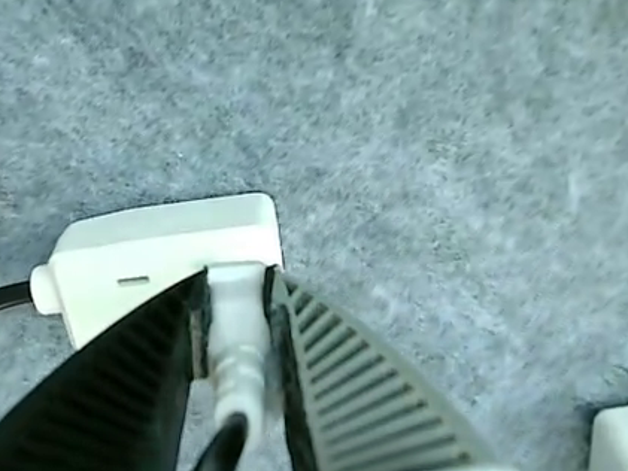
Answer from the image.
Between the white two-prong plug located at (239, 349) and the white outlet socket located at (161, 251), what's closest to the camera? white two-prong plug
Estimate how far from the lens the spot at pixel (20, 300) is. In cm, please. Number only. 15.4
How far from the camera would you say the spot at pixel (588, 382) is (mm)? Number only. 183
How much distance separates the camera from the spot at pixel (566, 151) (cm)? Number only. 15.0
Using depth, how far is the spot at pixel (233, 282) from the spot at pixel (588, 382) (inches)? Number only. 4.1
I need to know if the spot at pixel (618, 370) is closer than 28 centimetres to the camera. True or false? True.
